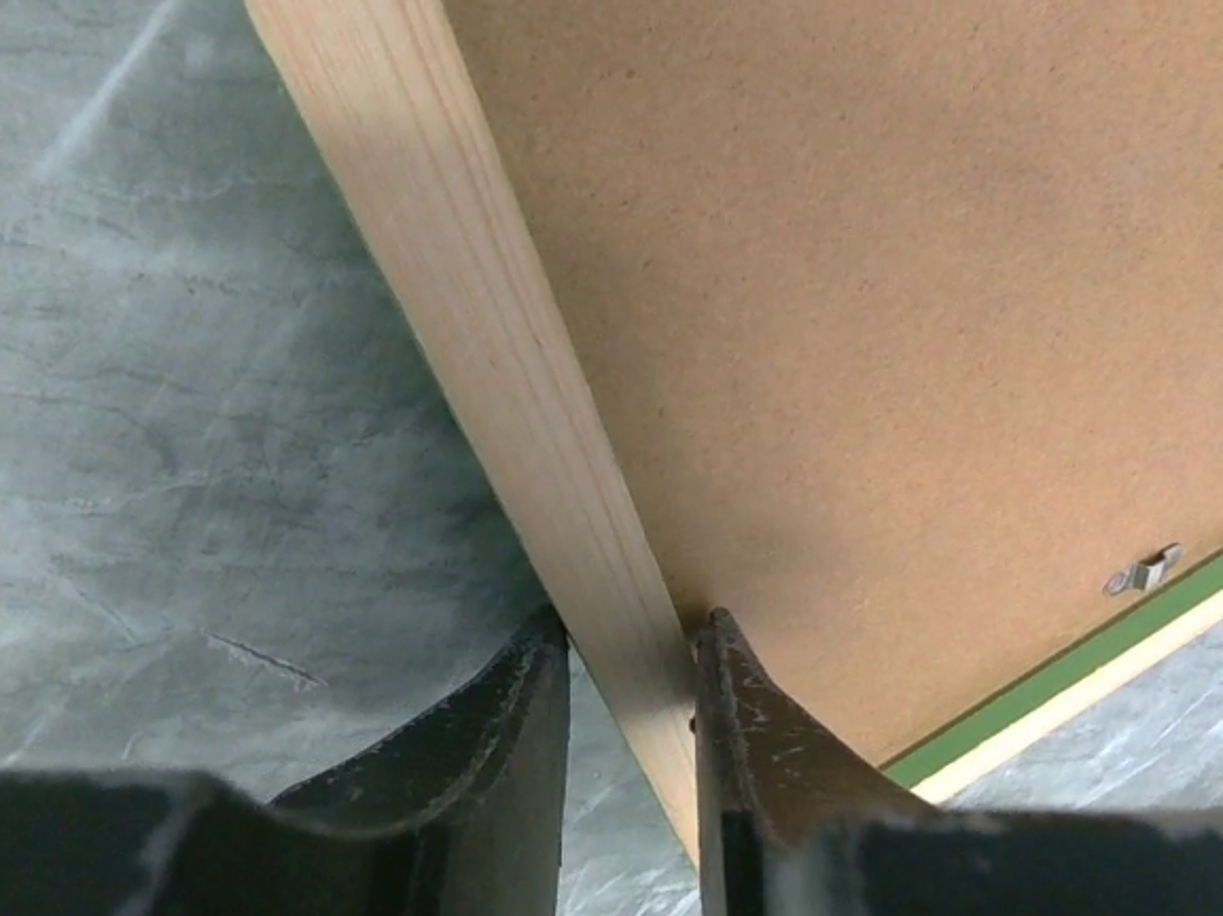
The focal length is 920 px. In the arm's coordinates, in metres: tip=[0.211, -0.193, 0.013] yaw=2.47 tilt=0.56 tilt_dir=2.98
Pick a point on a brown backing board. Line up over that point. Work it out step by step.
Brown backing board: pixel (1024, 274)
Going straight down, the gripper lands at: (638, 622)
Error right in the image ≈ 0.063 m
Error up in the image ≈ 0.050 m
Image right, in the arm's axes = (cos(yaw), sin(yaw)) = (cos(2.47), sin(2.47)) = (-0.783, 0.622)
Image up, in the arm's axes = (-sin(yaw), cos(yaw)) = (-0.622, -0.783)
Move = error right · image right + error up · image up = 0.063 · (-0.783, 0.622) + 0.050 · (-0.622, -0.783) = (-0.080, 0.000) m
Goal = tip + move = (0.211, -0.193) + (-0.080, 0.000) = (0.131, -0.193) m
Distance to move = √((-0.080)² + 0.000²) = 0.080 m
Lined up before the move (within 0.02 m)? 0.080 ≥ 0.02, so no
